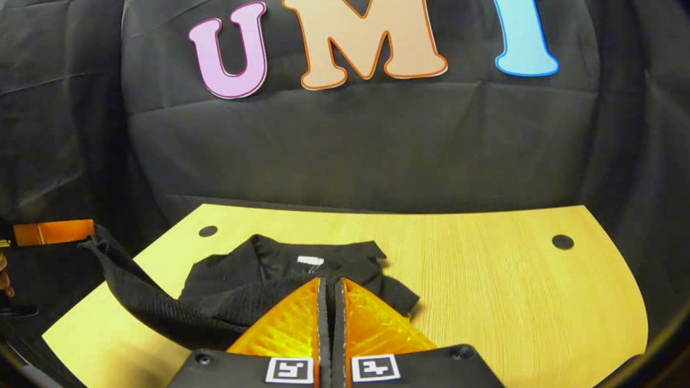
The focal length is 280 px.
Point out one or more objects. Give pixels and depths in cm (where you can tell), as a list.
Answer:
- band (142, 288)
- garment (260, 272)
- table (506, 297): 35.7 cm

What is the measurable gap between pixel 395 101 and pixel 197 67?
0.611 meters

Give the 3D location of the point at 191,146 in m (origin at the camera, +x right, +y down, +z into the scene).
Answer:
(-0.521, -0.183, 0.843)

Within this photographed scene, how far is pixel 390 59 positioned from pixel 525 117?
1.150 feet

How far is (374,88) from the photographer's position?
0.606 metres

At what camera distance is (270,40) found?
60.1 cm

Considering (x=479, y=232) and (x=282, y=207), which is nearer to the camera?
(x=479, y=232)

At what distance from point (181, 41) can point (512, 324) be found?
1141 mm

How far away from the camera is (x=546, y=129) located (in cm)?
52.5

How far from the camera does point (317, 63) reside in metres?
0.605

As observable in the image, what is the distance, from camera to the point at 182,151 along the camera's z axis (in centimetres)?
86.5

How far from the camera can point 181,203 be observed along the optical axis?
977 millimetres

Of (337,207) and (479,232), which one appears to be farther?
(337,207)

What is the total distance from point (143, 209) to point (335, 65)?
1.058 meters

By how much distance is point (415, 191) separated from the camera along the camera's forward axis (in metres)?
0.706

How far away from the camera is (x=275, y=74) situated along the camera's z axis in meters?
0.648

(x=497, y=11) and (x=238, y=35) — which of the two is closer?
(x=497, y=11)

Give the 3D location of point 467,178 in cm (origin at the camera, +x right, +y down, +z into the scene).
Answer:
(30.6, -4.3, 64.9)
